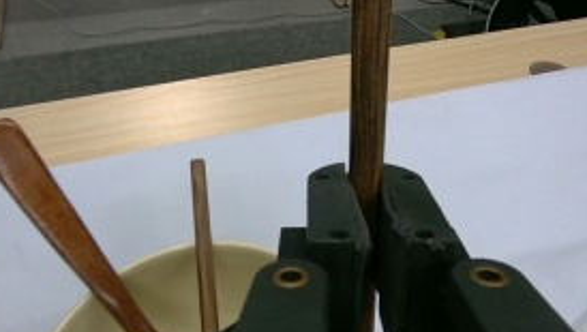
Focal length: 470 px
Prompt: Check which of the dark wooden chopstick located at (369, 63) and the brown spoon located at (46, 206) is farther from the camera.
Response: the brown spoon

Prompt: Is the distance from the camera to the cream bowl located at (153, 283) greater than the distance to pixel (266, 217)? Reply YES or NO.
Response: NO

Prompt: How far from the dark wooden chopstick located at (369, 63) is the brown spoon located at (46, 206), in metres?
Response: about 0.146 m

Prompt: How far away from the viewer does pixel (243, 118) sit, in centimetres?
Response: about 38.2 cm

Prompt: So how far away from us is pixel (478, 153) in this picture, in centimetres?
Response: about 34.3 cm

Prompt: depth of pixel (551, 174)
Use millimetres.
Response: about 332 mm

